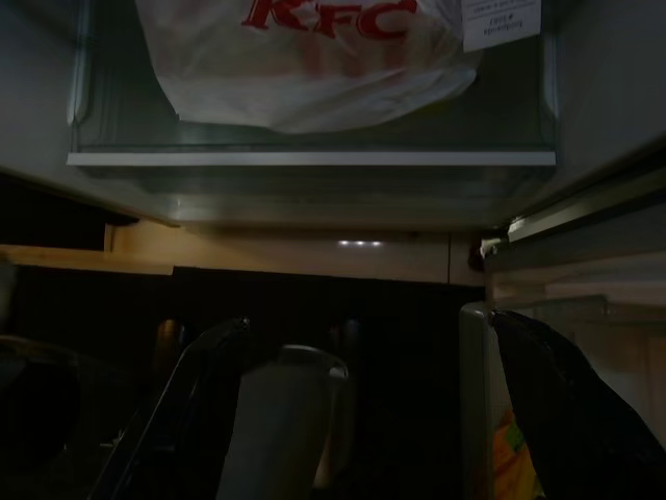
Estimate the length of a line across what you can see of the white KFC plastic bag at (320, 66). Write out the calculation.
True size ≈ 23.0 cm
Endpoints: (153, 66), (476, 66)
Size in pixels = 476 - 153 = 323 px
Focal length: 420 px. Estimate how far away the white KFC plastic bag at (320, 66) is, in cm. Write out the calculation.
Depth = focal length × true size / size in pixels = 420 × 23.0 / 323 = 29.9 cm
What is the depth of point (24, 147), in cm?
32.6
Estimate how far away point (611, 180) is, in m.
0.270
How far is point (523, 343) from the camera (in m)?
0.095
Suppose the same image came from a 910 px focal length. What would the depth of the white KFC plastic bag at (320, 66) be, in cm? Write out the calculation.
Depth = focal length × true size / size in pixels = 910 × 23.0 / 323 = 64.8 cm
